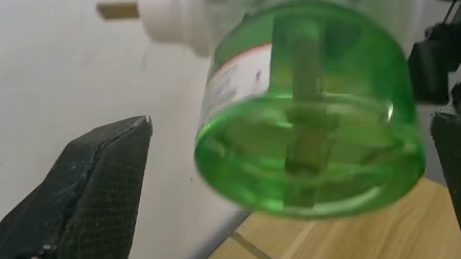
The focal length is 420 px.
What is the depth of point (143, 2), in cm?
10.4
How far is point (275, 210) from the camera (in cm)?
9.0
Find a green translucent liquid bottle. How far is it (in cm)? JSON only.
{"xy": [308, 135], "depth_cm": 7.9}
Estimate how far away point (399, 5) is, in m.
0.095
